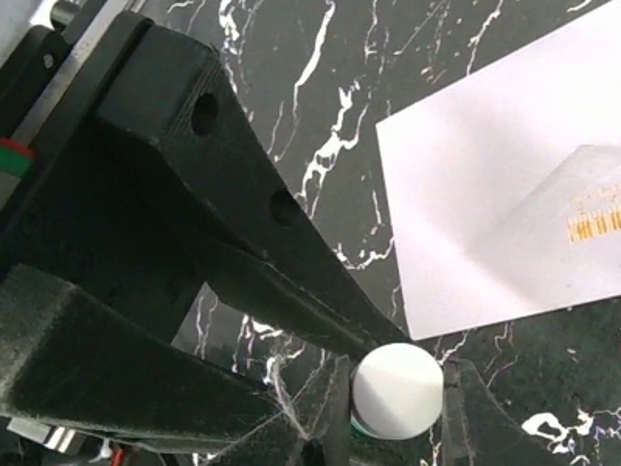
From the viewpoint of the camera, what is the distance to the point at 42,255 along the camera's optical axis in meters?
0.123

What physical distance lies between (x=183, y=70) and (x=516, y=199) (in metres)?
0.187

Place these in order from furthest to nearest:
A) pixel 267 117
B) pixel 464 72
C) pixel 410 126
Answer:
pixel 267 117 > pixel 410 126 > pixel 464 72

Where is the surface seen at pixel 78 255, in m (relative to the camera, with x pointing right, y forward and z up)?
(-0.042, 0.133, -0.005)

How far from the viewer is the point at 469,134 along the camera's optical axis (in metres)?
0.298

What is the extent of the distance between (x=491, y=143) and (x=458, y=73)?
1.54 inches

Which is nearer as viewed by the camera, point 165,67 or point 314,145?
point 165,67

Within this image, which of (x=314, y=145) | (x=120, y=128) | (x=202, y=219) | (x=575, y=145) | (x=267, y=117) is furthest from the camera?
(x=267, y=117)

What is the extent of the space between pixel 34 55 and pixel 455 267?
0.699 ft

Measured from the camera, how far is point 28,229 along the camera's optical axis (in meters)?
0.118

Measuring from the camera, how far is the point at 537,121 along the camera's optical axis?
10.61 inches

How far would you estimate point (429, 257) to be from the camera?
313 millimetres

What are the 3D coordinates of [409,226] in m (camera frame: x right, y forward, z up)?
(0.048, 0.324, 0.003)

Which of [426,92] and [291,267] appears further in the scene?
[426,92]

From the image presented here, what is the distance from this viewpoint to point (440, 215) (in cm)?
30.9

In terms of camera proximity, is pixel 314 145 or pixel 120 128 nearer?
pixel 120 128

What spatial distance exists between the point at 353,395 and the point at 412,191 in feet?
0.652

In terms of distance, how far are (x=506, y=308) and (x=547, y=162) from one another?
6.4cm

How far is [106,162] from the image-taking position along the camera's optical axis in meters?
0.130

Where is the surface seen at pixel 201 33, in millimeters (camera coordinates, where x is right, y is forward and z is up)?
(-69, 476, 130)

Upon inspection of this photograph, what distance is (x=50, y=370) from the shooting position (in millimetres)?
111

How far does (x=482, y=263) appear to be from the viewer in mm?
289

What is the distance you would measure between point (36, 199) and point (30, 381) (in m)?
0.029
